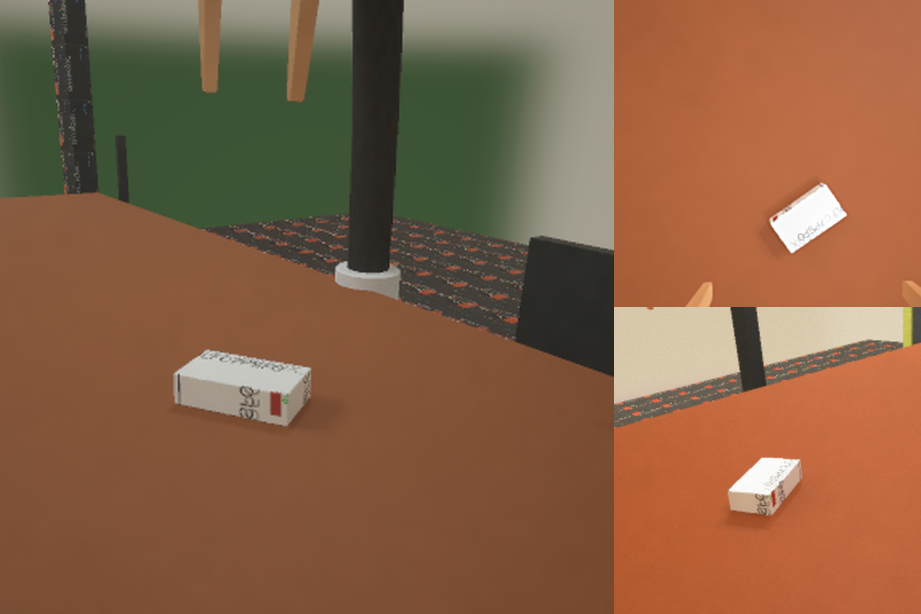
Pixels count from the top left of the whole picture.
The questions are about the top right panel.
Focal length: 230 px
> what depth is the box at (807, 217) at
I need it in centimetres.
~32.9 centimetres
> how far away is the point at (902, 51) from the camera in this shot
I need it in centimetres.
~36.3 centimetres
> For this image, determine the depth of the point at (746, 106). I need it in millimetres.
~359 millimetres
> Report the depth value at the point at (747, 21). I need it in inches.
~14.2 inches
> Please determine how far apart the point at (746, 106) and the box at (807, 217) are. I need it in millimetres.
~189 millimetres
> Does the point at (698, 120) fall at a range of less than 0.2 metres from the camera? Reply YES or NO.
NO
